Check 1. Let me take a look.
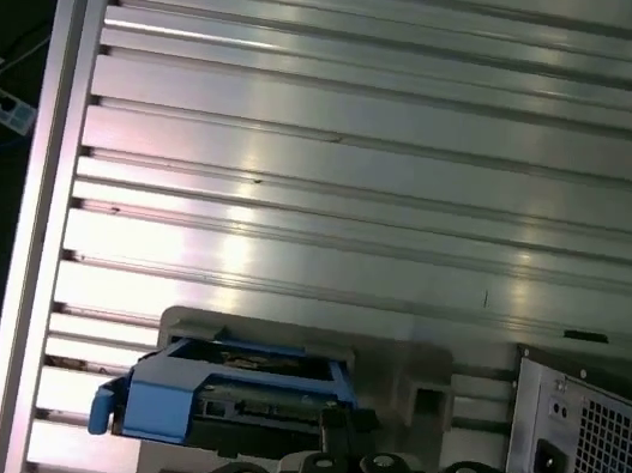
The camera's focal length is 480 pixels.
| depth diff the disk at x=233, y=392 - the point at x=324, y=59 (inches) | -6.3 |
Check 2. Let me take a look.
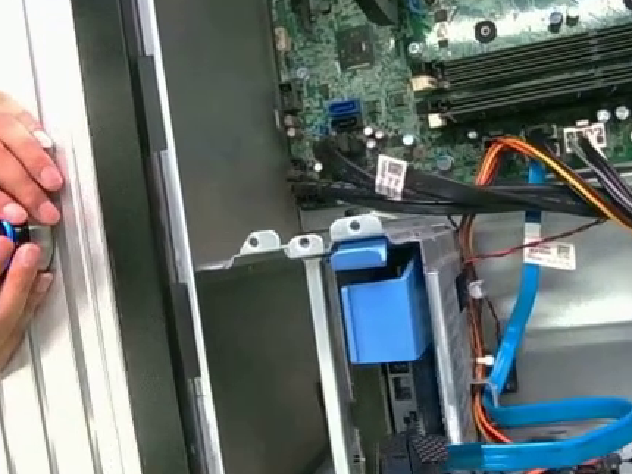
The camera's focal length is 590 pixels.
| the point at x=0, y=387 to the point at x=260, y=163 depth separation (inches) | 6.7 |
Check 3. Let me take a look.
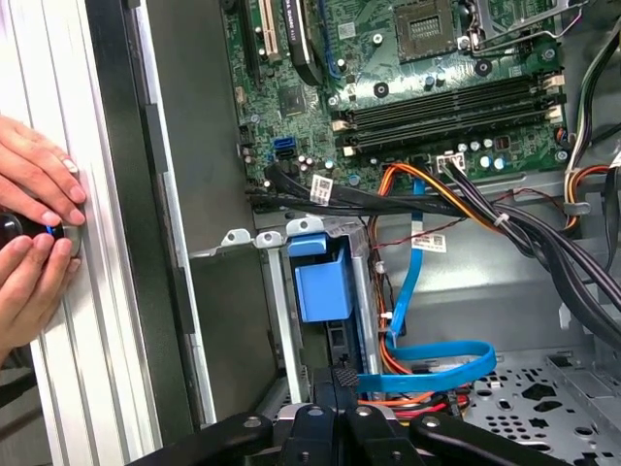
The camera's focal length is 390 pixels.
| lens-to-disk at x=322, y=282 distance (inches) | 6.9 |
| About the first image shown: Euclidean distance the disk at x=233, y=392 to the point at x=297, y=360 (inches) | 4.0 |
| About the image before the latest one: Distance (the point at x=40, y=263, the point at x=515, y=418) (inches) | 13.4 |
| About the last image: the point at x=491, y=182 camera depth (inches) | 11.5 |
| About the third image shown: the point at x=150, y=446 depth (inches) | 15.4 |
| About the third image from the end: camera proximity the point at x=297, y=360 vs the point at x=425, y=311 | point at x=297, y=360 |
